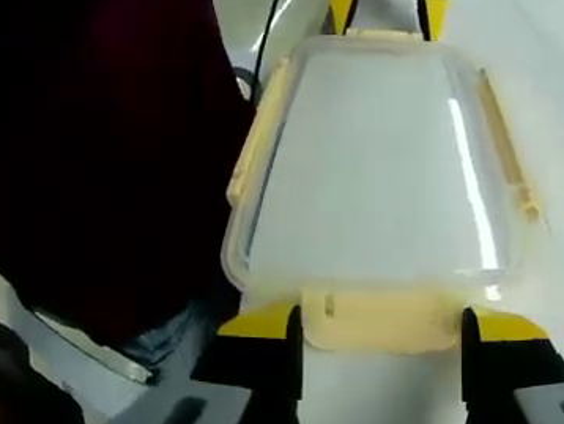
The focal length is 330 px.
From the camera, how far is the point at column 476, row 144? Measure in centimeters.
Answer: ~16.7 cm
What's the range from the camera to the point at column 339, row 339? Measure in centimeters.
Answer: ~12.2 cm
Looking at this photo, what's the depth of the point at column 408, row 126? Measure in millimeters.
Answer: ~180 mm
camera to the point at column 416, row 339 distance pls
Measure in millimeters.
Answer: ~115 mm
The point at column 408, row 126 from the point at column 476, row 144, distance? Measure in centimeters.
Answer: ~4.2 cm
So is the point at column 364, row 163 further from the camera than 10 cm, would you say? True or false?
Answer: true
